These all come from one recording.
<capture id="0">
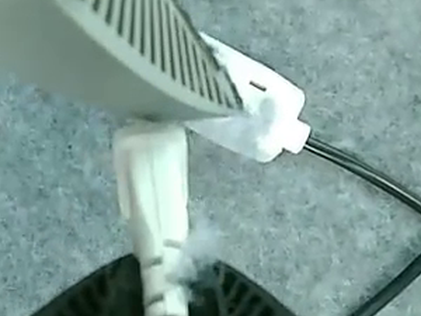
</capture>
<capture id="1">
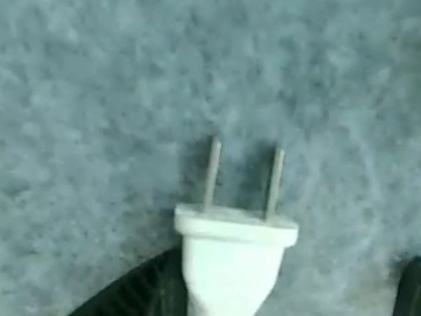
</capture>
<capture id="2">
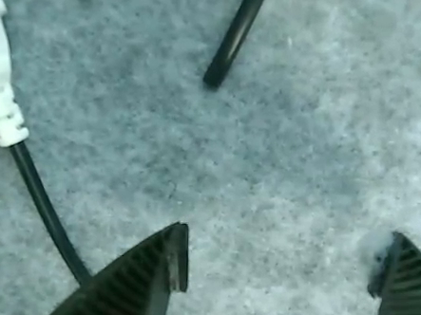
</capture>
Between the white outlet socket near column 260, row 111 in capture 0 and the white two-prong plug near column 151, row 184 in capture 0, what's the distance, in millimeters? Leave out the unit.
108

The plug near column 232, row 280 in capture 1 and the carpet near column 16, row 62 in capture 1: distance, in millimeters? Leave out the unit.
55

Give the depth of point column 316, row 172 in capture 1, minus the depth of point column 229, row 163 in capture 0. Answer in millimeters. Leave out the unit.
-133

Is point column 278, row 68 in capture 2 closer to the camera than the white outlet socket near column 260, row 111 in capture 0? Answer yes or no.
Yes.

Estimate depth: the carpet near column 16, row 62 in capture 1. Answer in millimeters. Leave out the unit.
94

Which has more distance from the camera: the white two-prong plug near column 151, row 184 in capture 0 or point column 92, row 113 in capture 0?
point column 92, row 113 in capture 0

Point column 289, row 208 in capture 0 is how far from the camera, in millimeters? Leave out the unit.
233

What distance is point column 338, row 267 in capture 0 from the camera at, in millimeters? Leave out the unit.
230

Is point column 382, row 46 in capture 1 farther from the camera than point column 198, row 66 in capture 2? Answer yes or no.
No.

